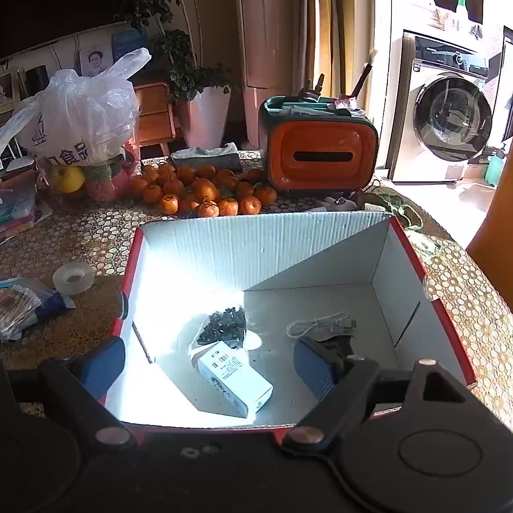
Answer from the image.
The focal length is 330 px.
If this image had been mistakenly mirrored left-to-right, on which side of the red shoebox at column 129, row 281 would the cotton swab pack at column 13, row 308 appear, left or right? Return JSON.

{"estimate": "right"}

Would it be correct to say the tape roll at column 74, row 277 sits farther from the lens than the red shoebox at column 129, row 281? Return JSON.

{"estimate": "yes"}

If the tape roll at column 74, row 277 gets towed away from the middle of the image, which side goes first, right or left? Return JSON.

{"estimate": "left"}

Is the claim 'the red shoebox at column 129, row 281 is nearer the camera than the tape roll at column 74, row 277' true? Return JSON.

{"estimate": "yes"}

